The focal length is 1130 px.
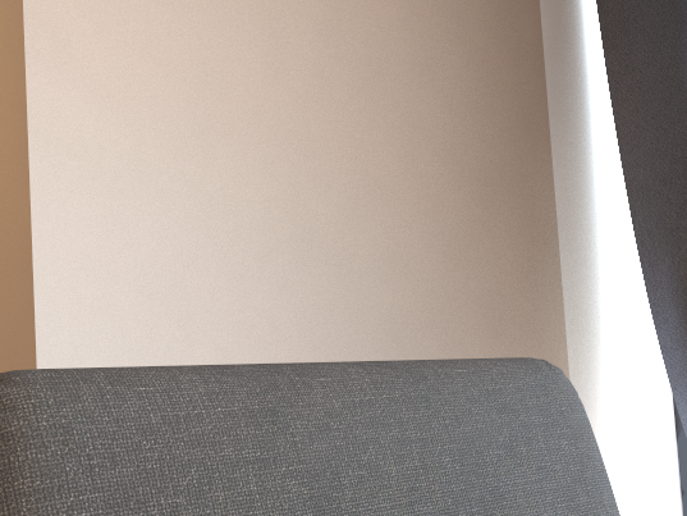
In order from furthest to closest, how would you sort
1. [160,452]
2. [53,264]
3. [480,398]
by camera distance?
[53,264] > [480,398] > [160,452]

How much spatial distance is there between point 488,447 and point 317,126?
1.64 m

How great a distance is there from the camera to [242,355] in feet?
6.52

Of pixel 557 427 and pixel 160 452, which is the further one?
pixel 557 427

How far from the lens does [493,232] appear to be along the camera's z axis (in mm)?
2514

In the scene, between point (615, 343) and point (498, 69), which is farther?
point (615, 343)

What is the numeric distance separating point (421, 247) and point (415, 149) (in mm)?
209

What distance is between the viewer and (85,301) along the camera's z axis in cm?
180

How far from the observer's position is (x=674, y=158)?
9.30 ft

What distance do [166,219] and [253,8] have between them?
0.46 metres

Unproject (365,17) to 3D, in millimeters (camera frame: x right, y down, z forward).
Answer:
(48, -486, 2326)

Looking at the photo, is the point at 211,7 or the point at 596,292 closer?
the point at 211,7

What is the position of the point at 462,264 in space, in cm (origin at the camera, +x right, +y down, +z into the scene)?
(26, 1, 243)

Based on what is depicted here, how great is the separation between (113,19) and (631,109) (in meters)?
1.48

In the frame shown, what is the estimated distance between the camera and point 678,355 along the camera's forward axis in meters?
2.77

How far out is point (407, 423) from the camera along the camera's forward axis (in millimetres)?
573

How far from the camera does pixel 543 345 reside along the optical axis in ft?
8.48

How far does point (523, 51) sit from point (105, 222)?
1247mm

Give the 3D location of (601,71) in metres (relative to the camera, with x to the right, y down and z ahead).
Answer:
(0.68, -0.50, 2.93)

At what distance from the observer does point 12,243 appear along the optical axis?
5.94ft

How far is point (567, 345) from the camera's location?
2.65m

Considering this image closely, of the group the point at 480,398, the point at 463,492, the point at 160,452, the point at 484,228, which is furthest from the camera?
the point at 484,228

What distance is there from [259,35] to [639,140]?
1183mm
